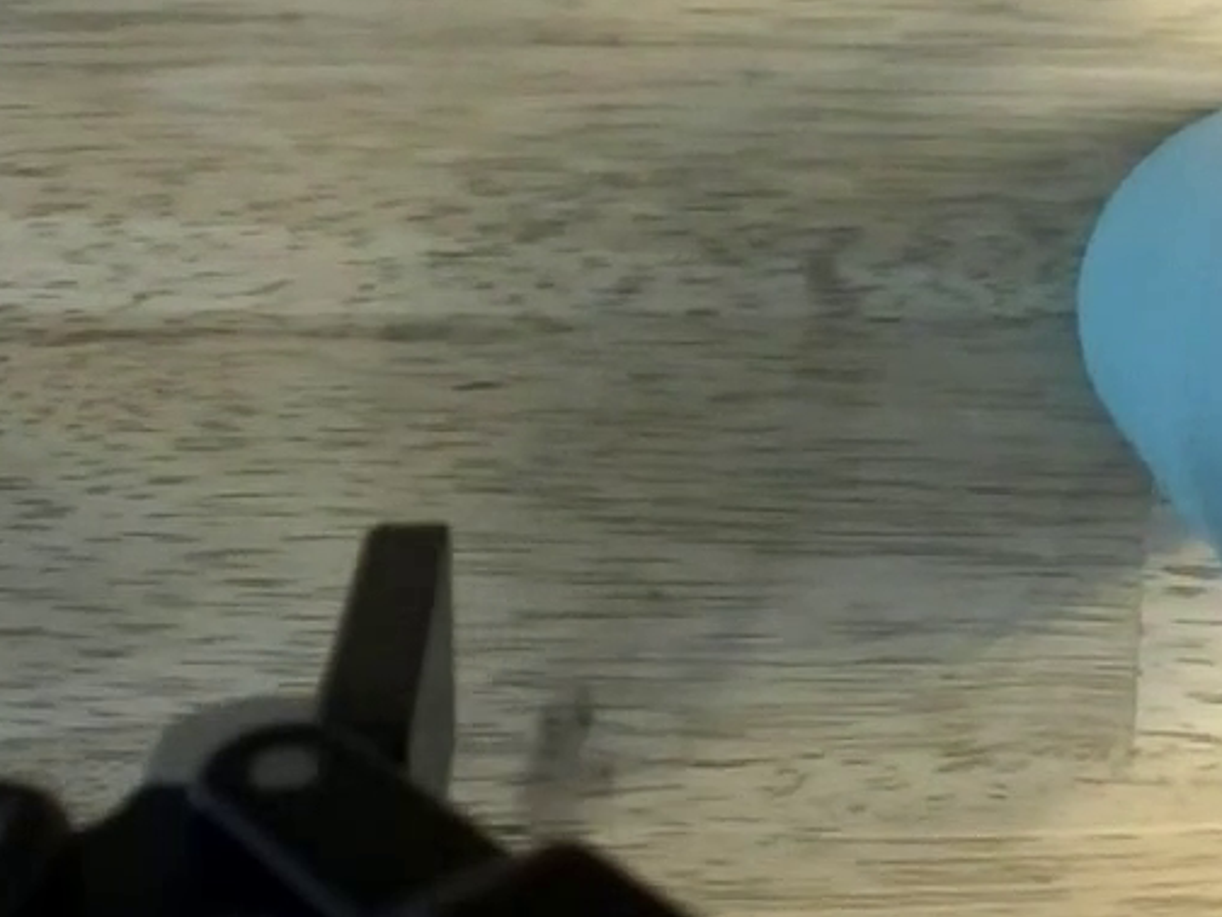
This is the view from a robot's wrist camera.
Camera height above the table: 0.240 m
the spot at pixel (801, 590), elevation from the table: 0.000 m
